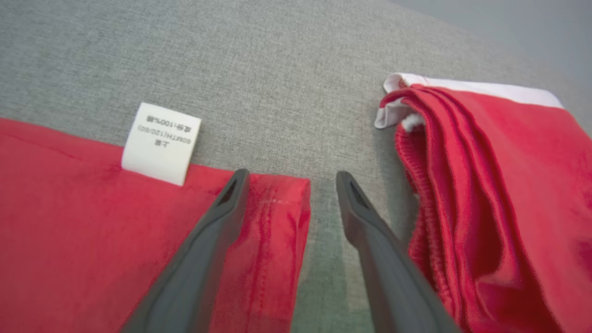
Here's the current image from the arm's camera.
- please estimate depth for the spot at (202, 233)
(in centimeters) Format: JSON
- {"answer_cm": 7.2}
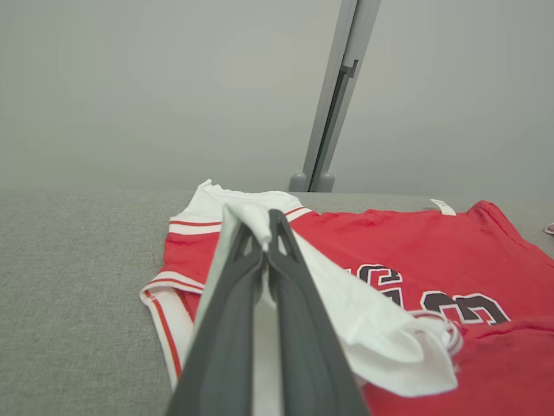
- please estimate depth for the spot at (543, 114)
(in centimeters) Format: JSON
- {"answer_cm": 72.9}
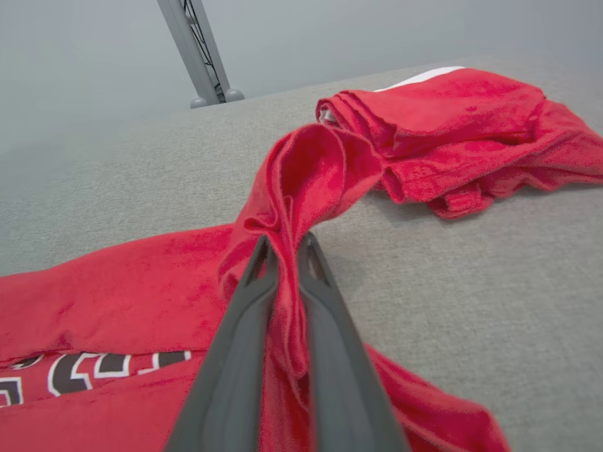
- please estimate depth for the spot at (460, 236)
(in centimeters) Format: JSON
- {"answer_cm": 18.3}
